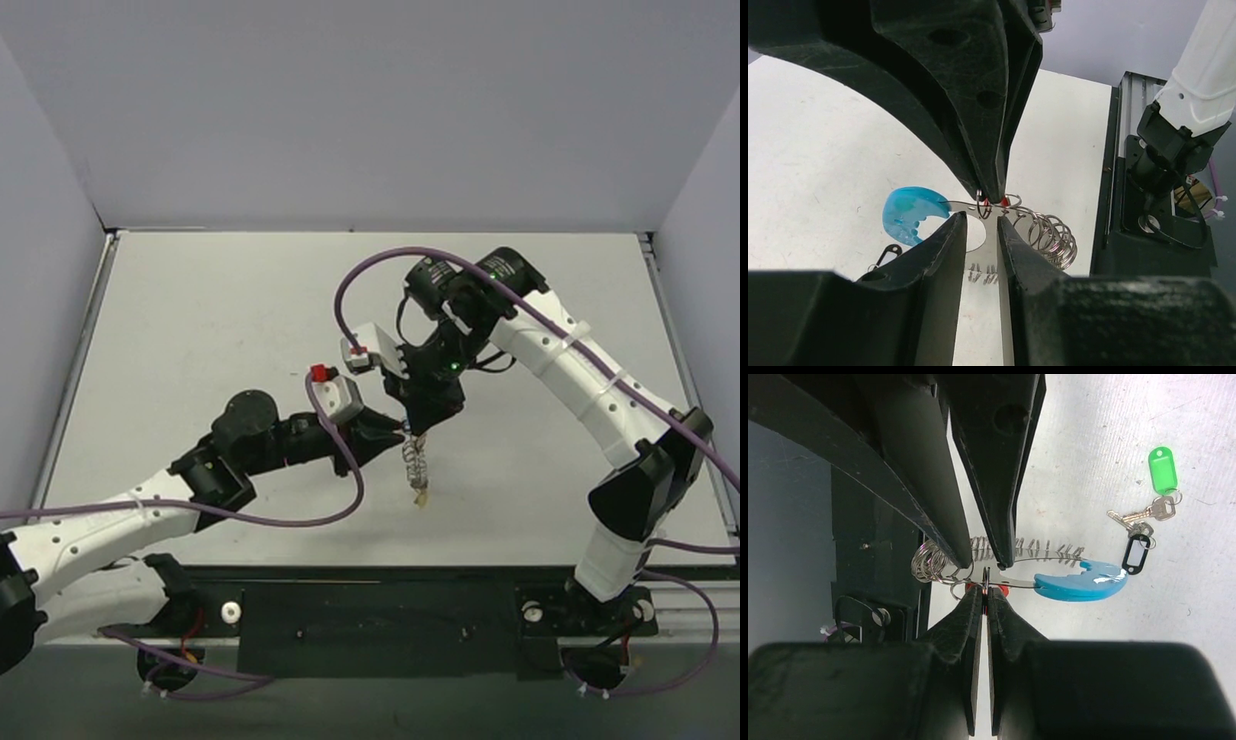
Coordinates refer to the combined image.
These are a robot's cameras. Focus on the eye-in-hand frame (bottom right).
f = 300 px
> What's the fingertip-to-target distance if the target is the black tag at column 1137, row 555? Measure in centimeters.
It measures 25.3cm.
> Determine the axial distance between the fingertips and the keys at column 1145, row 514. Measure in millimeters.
Still 162mm.
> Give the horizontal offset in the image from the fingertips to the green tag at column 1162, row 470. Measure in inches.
Approximately 7.1in right.
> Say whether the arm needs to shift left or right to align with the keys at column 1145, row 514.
It's right for the keys at column 1145, row 514.
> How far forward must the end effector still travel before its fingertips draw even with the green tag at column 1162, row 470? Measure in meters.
Approx. 0.185m.
